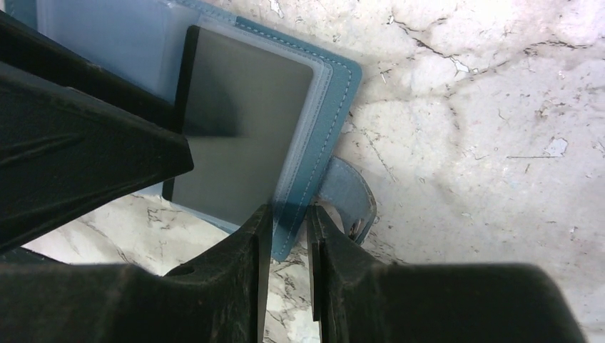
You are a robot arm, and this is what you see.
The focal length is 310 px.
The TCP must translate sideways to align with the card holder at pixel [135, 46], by seven centimetres to the left.
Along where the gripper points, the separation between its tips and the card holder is five centimetres.
